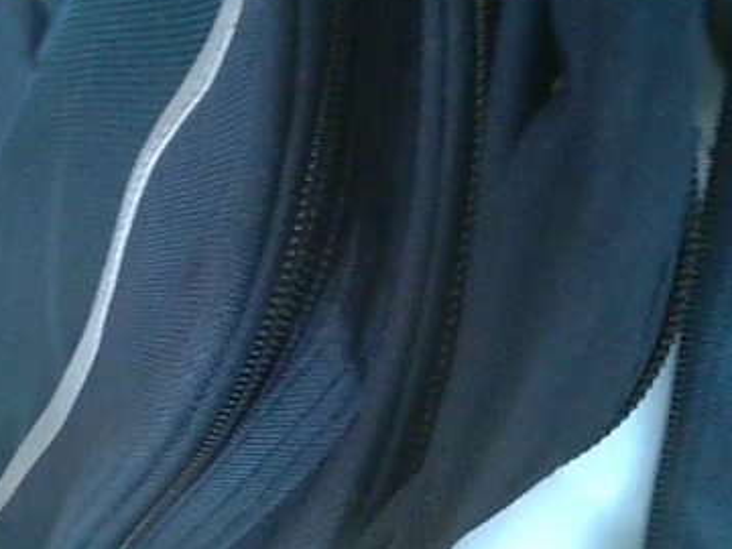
> How far does the surface at [570, 86] lie from the point of view of this shot, in cm?
14.4
> How far does the camera sit from the surface at [608, 155], in cm?
14.2
> What is the depth value of the surface at [718, 251], in cm?
15.8
> Report the depth value at the surface at [716, 131]. Measure in cm.
15.7
> In the actual world, the surface at [718, 251] is how far from the surface at [552, 137], in cm?
4.4
> If I'm looking through this camera, how far away is the surface at [633, 17], in cm?
14.2
> So how far away from us is the surface at [726, 279] in this picture, in cm?
15.9
